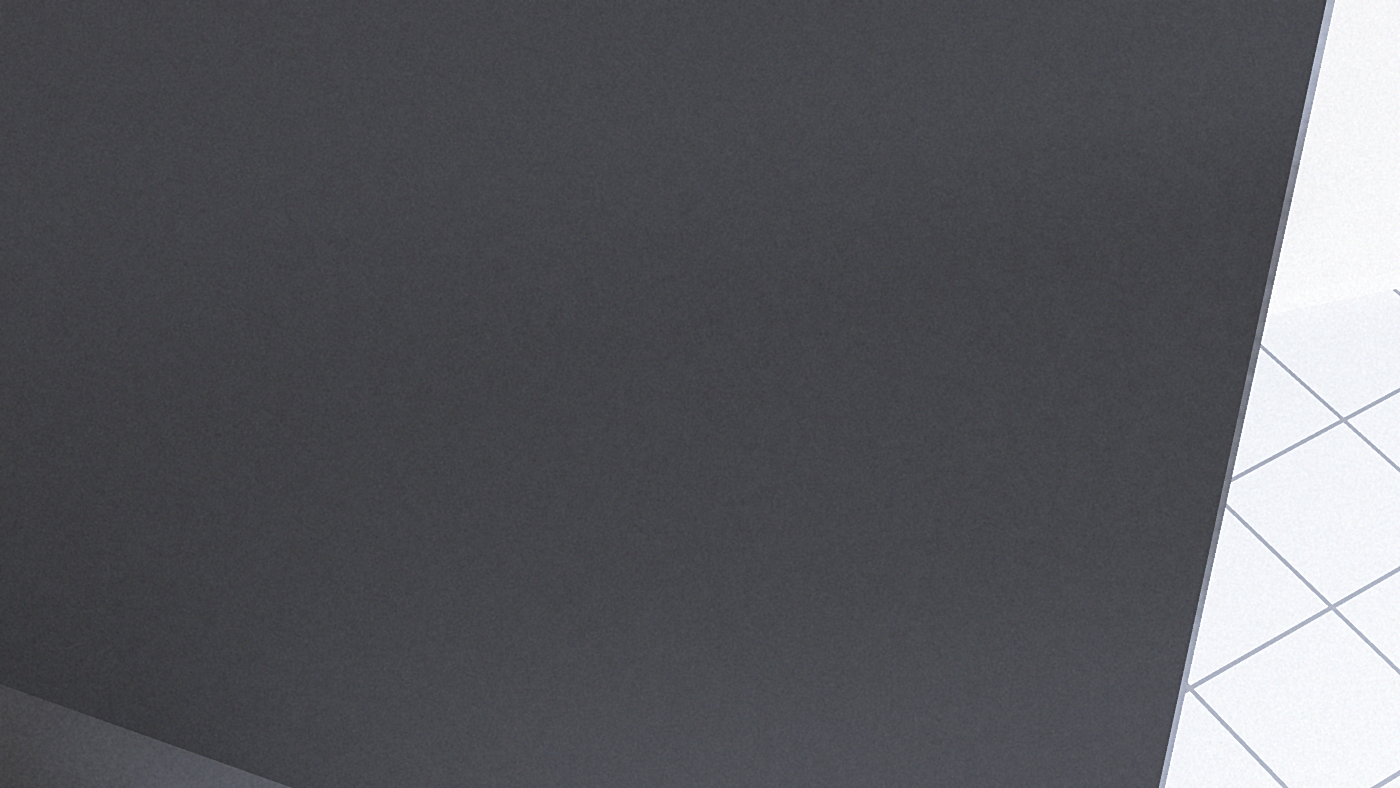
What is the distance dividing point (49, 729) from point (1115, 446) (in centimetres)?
31.1

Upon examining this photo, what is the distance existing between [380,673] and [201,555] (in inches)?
1.26

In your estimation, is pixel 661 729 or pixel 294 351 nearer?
pixel 294 351

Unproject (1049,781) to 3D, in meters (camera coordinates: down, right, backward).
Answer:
(0.051, 0.046, -0.334)

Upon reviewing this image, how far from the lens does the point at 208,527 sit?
37.2 centimetres

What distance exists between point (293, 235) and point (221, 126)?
1.7 cm

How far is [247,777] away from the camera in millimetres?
520

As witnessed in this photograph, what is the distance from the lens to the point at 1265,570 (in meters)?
0.568

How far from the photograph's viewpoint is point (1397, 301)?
24.65 inches

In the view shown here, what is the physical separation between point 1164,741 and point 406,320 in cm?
10.9

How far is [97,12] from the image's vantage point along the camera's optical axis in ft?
0.991

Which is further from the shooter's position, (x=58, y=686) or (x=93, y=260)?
(x=58, y=686)

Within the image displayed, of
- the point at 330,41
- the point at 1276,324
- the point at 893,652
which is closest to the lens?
the point at 330,41

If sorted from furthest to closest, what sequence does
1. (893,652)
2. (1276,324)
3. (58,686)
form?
(1276,324) → (58,686) → (893,652)

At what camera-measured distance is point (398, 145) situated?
298 mm

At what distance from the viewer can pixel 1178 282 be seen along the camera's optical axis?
0.265 m

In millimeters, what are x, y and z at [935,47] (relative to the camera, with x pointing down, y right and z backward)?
(-35, 24, -256)

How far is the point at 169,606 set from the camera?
392 millimetres

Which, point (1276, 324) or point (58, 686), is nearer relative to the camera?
point (58, 686)

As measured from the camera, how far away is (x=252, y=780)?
0.519 metres

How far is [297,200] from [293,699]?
112mm

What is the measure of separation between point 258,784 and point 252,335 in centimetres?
20.6

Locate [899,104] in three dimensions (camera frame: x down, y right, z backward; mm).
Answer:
(-30, 21, -263)
